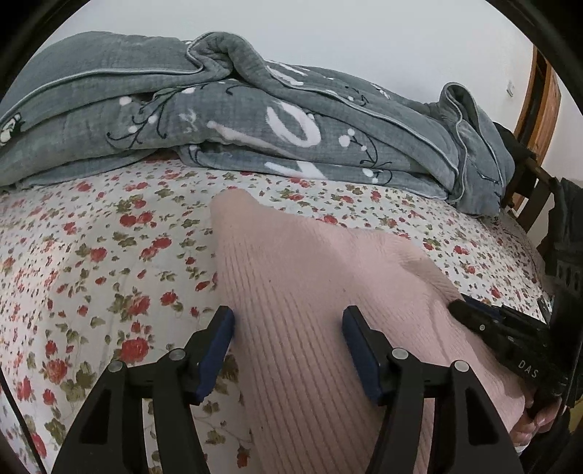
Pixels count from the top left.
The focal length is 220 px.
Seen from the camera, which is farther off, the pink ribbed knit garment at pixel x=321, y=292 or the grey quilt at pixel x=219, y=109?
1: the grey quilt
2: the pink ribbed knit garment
1
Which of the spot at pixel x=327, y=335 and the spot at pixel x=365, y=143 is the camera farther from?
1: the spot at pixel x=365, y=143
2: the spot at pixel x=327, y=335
1
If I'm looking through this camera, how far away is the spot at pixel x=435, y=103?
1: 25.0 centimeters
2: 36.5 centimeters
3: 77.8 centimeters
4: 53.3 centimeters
4
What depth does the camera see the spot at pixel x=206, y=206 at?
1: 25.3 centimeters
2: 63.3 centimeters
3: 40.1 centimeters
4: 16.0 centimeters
1
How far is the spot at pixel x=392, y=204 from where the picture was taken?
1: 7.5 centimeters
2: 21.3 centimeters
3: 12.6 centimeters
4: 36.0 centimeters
4
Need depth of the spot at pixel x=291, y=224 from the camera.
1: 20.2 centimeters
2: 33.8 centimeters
1
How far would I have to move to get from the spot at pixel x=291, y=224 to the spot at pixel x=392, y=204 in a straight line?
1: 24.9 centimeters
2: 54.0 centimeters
1
